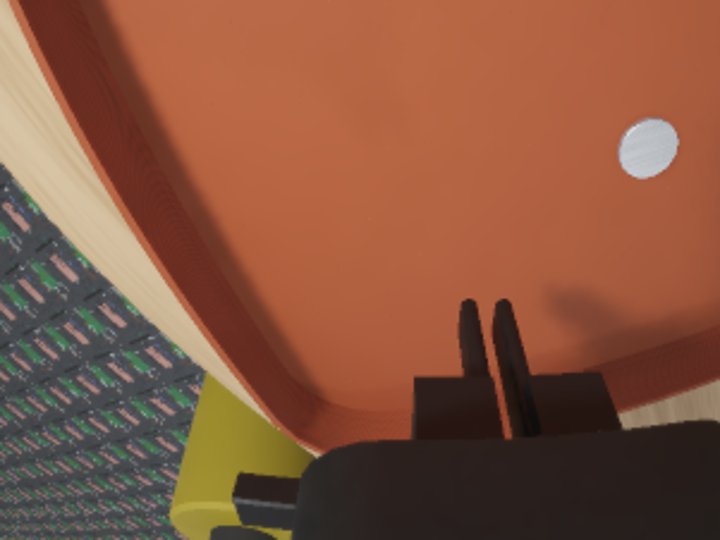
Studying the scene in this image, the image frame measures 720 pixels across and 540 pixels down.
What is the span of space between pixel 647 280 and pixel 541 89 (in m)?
0.09

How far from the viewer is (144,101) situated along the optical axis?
5.17 inches

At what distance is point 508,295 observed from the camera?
0.564 ft

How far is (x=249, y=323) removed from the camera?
181 millimetres

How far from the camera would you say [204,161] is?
14.3cm

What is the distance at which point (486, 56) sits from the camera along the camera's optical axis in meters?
0.12

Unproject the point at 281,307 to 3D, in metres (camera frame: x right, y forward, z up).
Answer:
(-0.026, 0.179, -0.013)

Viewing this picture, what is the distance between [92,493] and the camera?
1.93m

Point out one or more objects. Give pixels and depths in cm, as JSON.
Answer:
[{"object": "coin", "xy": [647, 146], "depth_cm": 13.2}]

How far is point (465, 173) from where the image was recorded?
0.467 ft

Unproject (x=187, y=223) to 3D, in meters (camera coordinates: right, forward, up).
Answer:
(-0.051, 0.154, 0.013)

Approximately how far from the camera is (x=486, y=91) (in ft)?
0.41
